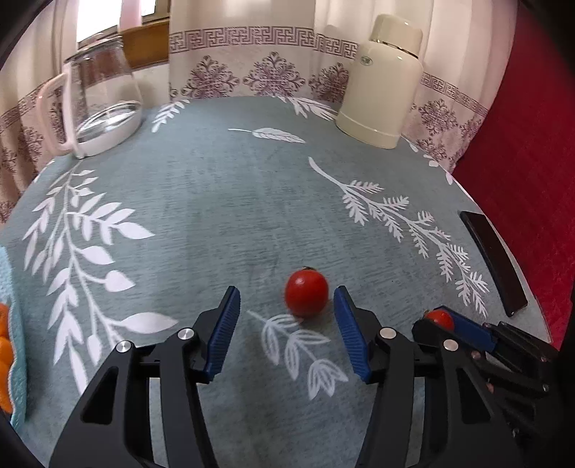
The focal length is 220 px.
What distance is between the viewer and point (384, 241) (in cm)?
19.0

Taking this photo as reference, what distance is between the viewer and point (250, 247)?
0.554 feet

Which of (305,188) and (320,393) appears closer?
(320,393)

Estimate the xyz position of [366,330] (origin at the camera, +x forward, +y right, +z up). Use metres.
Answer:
(0.080, 0.032, -0.038)

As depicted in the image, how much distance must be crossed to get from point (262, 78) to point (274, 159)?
34.2 centimetres

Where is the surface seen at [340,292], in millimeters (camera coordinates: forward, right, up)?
(109, 28, -29)

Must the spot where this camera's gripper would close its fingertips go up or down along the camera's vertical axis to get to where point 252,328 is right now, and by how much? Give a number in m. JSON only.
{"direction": "down", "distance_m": 0.023}

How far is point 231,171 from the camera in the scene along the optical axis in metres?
0.226

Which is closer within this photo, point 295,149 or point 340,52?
point 295,149

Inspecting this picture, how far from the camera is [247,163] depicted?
0.237 meters

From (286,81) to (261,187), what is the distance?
1.285 feet

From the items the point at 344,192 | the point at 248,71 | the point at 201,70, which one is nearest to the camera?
the point at 344,192

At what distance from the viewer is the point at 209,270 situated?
0.496 ft

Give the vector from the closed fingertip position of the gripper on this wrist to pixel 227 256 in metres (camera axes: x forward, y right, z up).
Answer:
(0.030, -0.043, 0.019)

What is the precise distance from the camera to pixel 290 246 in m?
0.175

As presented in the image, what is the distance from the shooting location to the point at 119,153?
23.7 cm

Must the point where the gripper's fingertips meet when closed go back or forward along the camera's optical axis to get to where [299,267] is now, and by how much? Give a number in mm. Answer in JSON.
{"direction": "forward", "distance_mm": 33}

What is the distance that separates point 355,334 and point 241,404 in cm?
7.8

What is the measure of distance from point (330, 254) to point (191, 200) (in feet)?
0.438

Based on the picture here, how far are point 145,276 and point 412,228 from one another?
253mm

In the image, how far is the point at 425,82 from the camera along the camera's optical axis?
500 millimetres

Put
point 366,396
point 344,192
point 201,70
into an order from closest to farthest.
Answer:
point 366,396 → point 344,192 → point 201,70

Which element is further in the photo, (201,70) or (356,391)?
(201,70)

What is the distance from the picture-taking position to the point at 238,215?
0.615 ft

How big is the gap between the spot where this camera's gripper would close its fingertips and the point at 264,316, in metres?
0.022

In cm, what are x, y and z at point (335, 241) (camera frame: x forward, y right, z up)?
(18.3, 4.2, -0.4)

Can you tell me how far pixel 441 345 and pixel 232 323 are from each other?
0.311 ft
